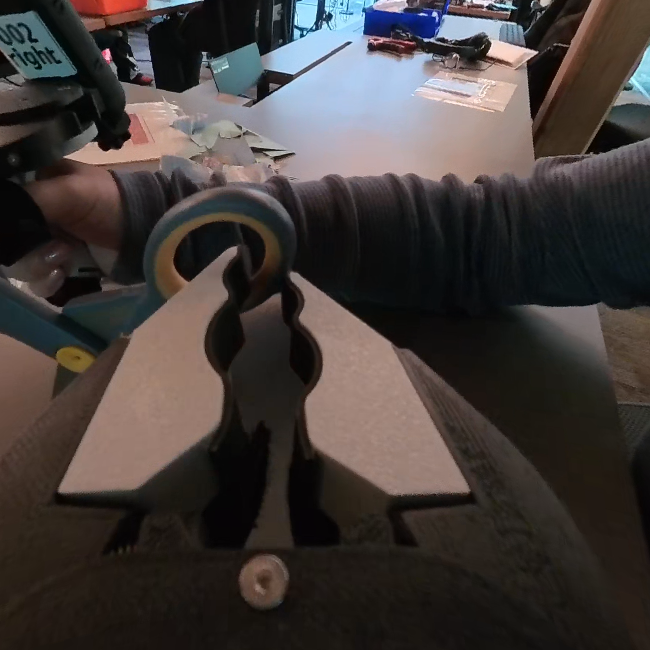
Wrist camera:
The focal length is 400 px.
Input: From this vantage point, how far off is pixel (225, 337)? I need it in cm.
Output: 9.9 cm.
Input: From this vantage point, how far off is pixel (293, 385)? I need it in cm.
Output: 26.7 cm.
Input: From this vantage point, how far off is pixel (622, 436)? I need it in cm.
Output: 28.2 cm.
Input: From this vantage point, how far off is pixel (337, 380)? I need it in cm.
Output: 8.7 cm.
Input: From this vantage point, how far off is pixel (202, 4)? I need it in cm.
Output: 205.6 cm.
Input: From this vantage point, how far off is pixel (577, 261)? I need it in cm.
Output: 29.7 cm.
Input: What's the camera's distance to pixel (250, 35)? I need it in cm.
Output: 217.1 cm.
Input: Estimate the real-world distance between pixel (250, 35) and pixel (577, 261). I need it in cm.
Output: 254.3 cm.
